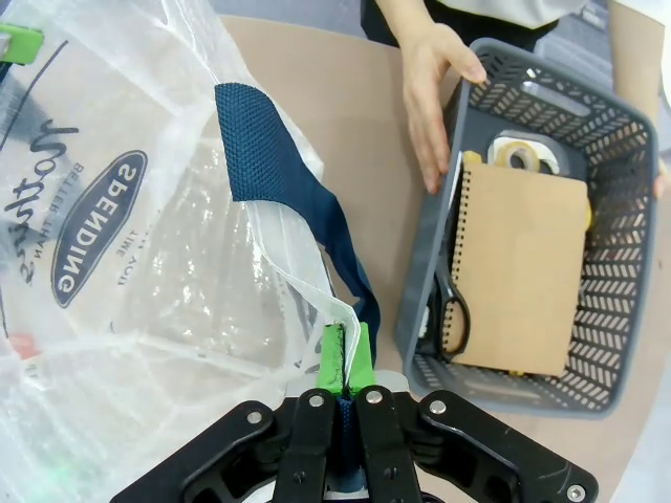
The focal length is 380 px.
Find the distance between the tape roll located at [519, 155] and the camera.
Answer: around 37.5 cm
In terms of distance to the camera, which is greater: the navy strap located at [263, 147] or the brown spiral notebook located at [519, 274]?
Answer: the brown spiral notebook
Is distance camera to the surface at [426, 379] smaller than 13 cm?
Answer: no
